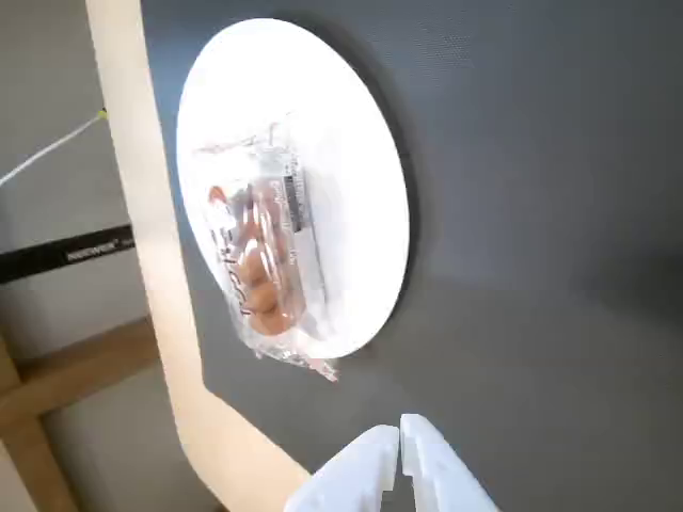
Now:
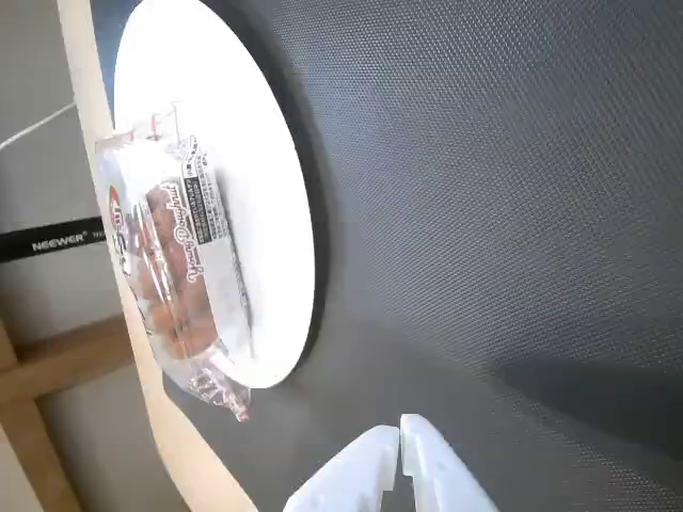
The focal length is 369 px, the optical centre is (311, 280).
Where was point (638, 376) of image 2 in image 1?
out of view
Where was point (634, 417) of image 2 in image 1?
out of view
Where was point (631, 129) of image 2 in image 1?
out of view
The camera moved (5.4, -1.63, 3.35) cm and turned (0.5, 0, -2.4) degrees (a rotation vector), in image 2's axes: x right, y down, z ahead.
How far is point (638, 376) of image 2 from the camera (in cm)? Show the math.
Same point in image 1: out of view, so can't triangulate
Estimated depth ≈ 8.9 cm
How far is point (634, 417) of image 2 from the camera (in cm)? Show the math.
Same point in image 1: out of view, so can't triangulate
Estimated depth ≈ 9.2 cm
